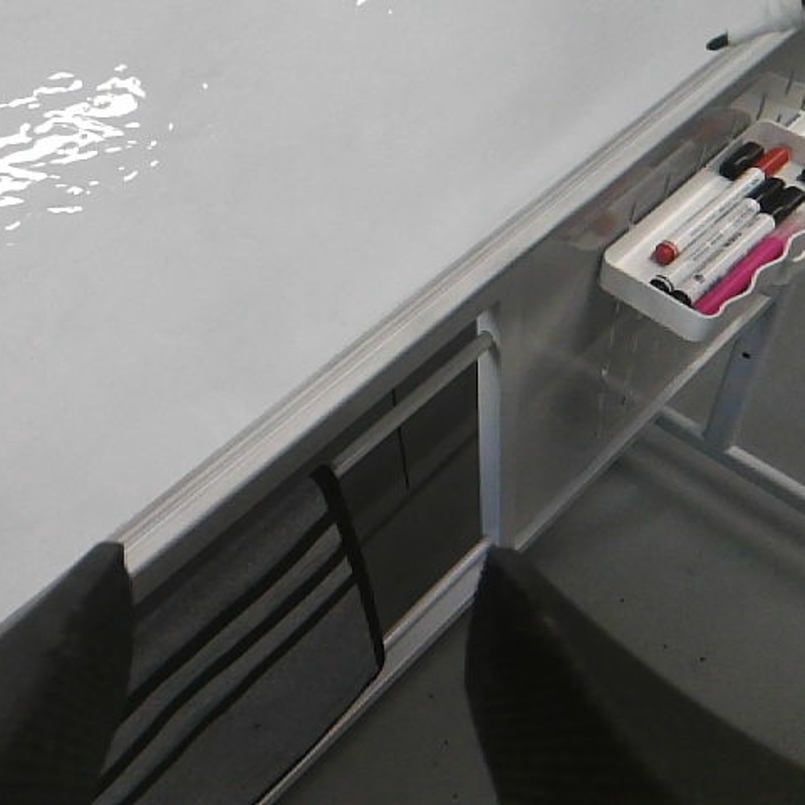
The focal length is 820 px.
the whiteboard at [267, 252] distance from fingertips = 241 mm
